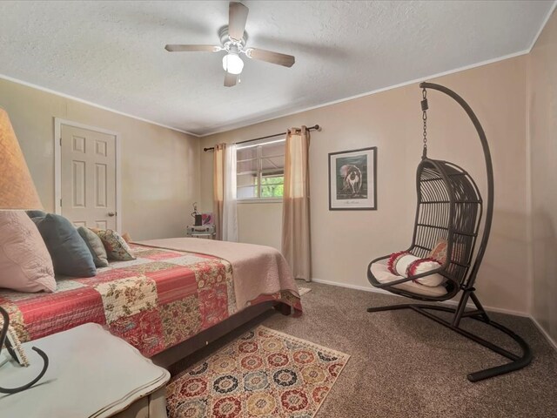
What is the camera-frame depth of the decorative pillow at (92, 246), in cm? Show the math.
Opposite edges: (84, 226), (105, 267)
Real span across the view ≈ 33.2 cm
Apparent span = √((105 - 84)² + (267 - 226)²) = 46 px
Focal length ≈ 250 px
Distance from the camera = focal length × real span / apparent span = 250 × 33.2 / 46 = 180.4 cm
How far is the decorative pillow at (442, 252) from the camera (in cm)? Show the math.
Opposite edges: (430, 251), (464, 251)
Real span across the view ≈ 28.6 cm
Apparent span = 464 - 430 = 34 px
Distance from the camera = focal length × real span / apparent span = 250 × 28.6 / 34 = 210.3 cm
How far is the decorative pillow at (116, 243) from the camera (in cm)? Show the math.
Opposite edges: (96, 231), (135, 258)
Real span across the view ≈ 38.9 cm
Apparent span = √((135 - 96)² + (258 - 231)²) = 47 px
Distance from the camera = focal length × real span / apparent span = 250 × 38.9 / 47 = 206.9 cm
